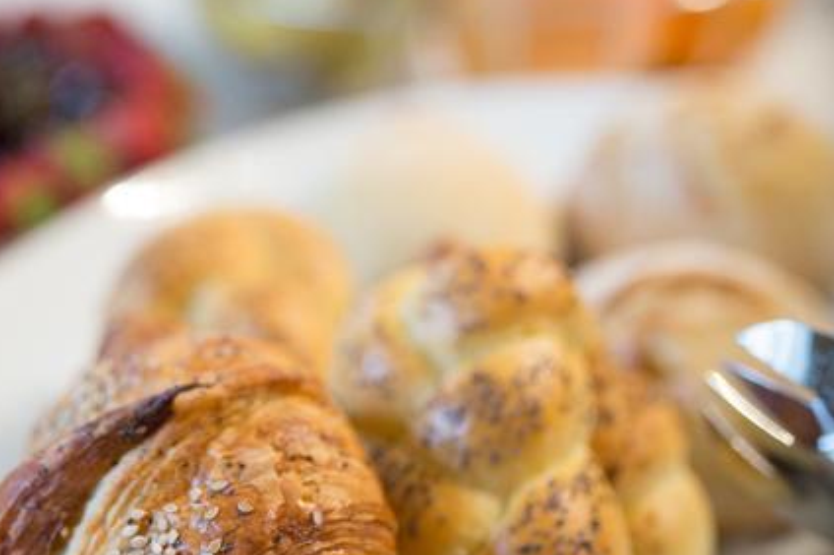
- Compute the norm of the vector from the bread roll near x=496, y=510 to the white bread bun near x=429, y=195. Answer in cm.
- 14.2 centimetres
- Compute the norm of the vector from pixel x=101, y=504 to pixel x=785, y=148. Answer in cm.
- 22.1 centimetres
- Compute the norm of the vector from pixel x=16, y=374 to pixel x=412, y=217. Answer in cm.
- 10.6 centimetres
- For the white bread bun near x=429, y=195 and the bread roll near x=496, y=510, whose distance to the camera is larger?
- the white bread bun
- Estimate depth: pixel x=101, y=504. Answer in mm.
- 396 millimetres
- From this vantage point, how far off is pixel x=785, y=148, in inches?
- 21.0 inches
